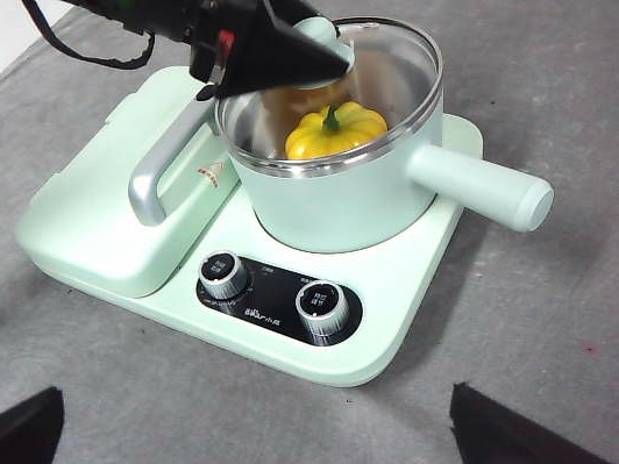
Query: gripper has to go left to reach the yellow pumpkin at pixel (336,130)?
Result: no
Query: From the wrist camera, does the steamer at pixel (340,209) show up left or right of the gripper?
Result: Right, no doubt.
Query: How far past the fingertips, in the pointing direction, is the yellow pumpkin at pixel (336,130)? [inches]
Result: Around 11.8 inches to go.
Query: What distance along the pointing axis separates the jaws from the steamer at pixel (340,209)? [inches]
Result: Still 9.4 inches.
